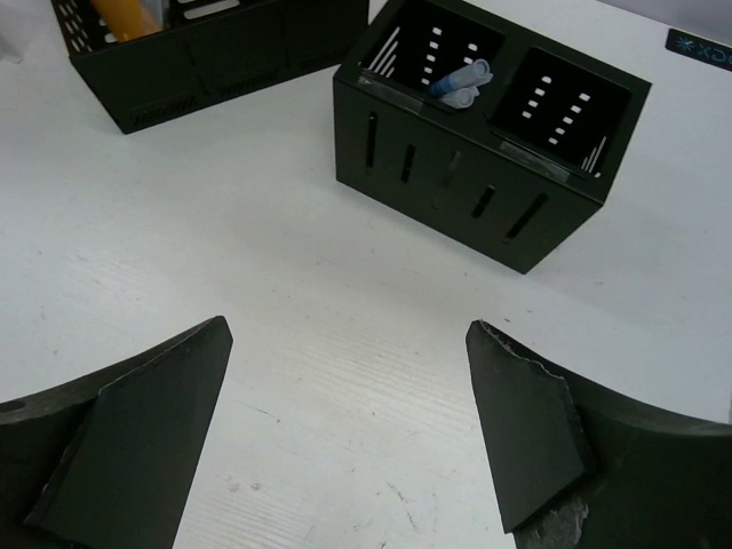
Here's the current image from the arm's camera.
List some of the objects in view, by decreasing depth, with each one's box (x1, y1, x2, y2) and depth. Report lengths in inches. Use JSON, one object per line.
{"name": "black plastic box", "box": [51, 0, 368, 133], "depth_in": 14.7}
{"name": "black plastic box", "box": [334, 0, 651, 273], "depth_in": 11.3}
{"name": "clear plastic tube", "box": [440, 86, 479, 109], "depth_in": 11.0}
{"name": "clear plastic tube", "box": [428, 59, 493, 98], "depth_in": 10.9}

